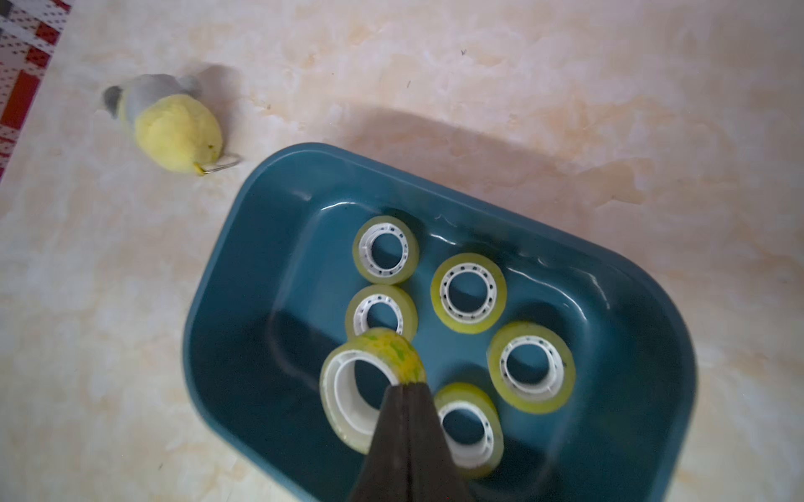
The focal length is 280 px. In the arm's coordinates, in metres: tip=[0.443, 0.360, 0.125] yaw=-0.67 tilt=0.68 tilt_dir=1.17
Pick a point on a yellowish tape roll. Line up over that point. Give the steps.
Yellowish tape roll: pixel (475, 459)
Going straight down, the gripper lands at: (435, 355)
Gap right in the picture ~ 0.025 m
Gap up in the picture ~ -0.054 m
Picture right, in the arm's axes = (cos(yaw), sin(yaw)) = (cos(-0.67), sin(-0.67)) = (0.784, -0.621)
Picture up, in the arm's axes = (-sin(yaw), cos(yaw)) = (0.621, 0.784)
Move = gap right * picture right + gap up * picture up = 0.025 * (0.784, -0.621) + (-0.054) * (0.621, 0.784) = (-0.014, -0.058) m
New position = tip + move = (0.443, 0.360) + (-0.014, -0.058) = (0.429, 0.302) m
Length of the move = sqrt((-0.014)**2 + (-0.058)**2) = 0.060 m
Lined up already (within 0.02 m)? 0.060 >= 0.02, so no
